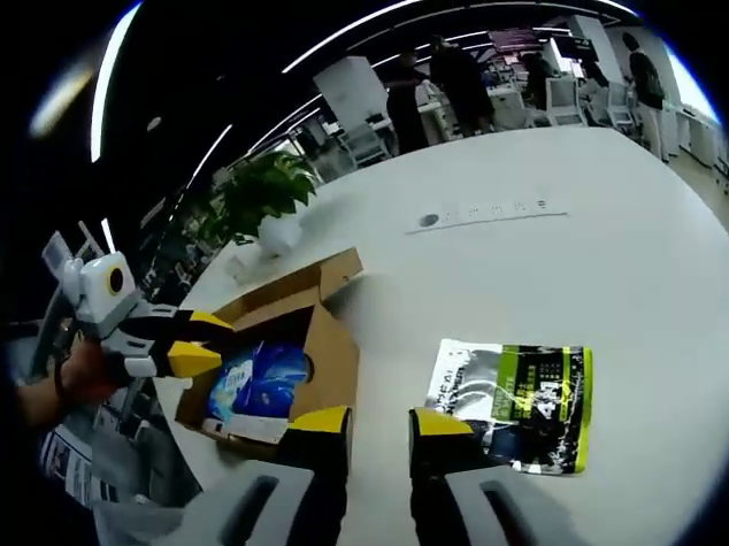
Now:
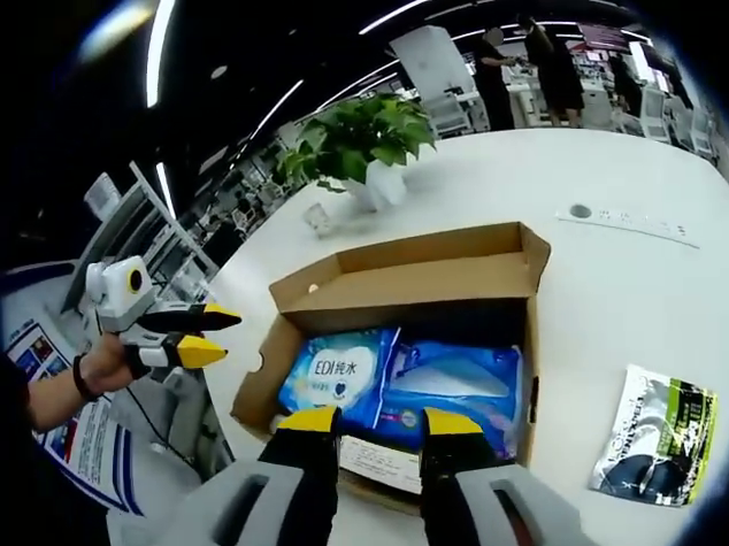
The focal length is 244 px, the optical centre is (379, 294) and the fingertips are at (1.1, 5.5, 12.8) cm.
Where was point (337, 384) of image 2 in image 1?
[237, 388]
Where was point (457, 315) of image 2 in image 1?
[285, 325]
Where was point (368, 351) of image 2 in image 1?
[251, 361]
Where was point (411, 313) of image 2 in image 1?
[266, 330]
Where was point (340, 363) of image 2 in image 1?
[238, 374]
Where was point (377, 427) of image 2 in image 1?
[252, 407]
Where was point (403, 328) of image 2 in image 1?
[264, 340]
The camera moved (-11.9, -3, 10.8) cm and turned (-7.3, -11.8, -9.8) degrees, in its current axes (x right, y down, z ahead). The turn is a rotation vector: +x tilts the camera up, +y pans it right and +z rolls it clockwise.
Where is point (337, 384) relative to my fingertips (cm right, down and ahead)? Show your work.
Match in image 1: (237, 388)
Lens distortion: too large to triangulate
Depth by eye ≈ 24.7 cm
Right of the camera ≈ -4.5 cm
Down from the camera ≈ 9.6 cm
Offset = (right, down, depth) − fingertips = (-4.5, 9.6, 24.7) − (1.1, 5.5, 12.8) = (-5.6, 4.1, 11.9) cm
Between the fingers? no
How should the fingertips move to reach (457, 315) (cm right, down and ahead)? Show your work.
Match in image 1: (285, 325)
Lens distortion: too large to triangulate
Depth by eye ≈ 19.0 cm
Right of the camera ≈ 6.3 cm
Down from the camera ≈ 1.7 cm
Offset = (right, down, depth) − fingertips = (6.3, 1.7, 19.0) − (1.1, 5.5, 12.8) = (5.2, -3.8, 6.2) cm
Between the fingers? no
